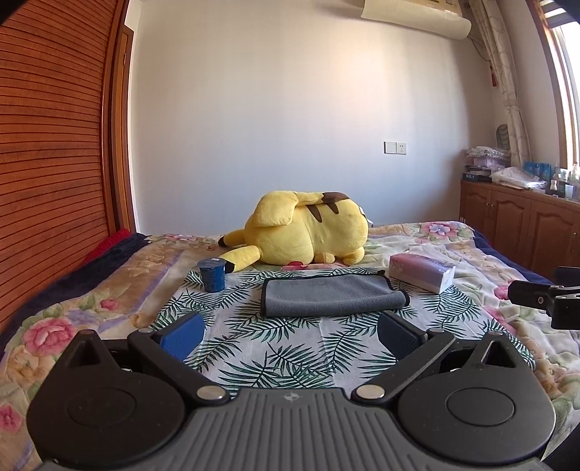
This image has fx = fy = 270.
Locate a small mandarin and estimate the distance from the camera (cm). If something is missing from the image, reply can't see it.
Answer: can't see it
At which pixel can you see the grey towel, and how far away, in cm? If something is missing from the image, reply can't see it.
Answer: column 332, row 295, 55.8 cm
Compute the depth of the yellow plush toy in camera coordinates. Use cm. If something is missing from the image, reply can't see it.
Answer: ~80.1 cm
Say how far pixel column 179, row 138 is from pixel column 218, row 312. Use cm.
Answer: ~158.2 cm
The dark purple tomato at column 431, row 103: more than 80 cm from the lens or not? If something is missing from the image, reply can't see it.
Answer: can't see it
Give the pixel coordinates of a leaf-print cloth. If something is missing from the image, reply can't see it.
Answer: column 276, row 348
